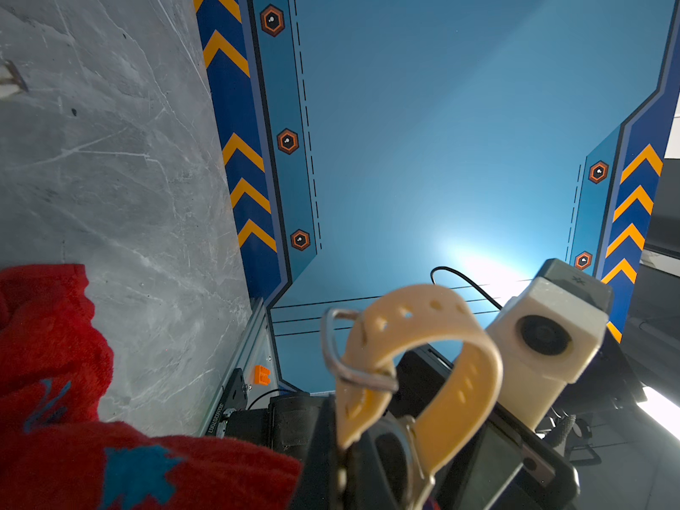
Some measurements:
The spot at x=339, y=57 sits 54.1 cm from the camera.
Along the camera's viewing axis, the spot at x=356, y=252 is 66.1 cm out.
The image puts the spot at x=193, y=80 at a depth of 41.0 cm.
The distance from the camera to the spot at x=277, y=296 is 68.7 cm.
The camera depth at the spot at x=676, y=103 is 58.2 cm.
Of the spot at x=568, y=107 and the spot at x=15, y=350, nearest the camera position is the spot at x=15, y=350.
Taking depth into account, the spot at x=676, y=103 and the spot at x=568, y=107 are 23.1 cm apart.
